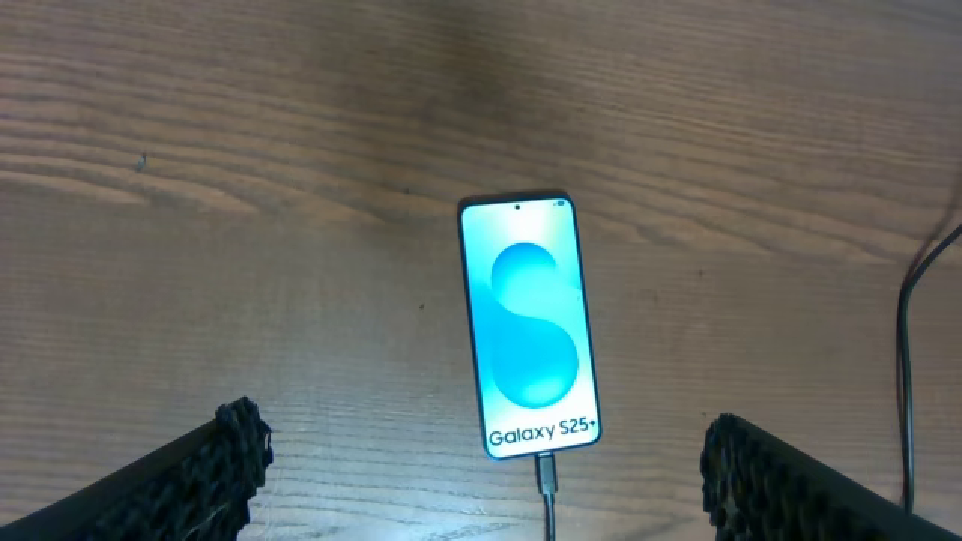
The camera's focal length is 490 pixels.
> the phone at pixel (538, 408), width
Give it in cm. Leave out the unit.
7.3
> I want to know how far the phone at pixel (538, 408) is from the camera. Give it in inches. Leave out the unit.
11.8
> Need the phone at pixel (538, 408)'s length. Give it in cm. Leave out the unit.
16.2
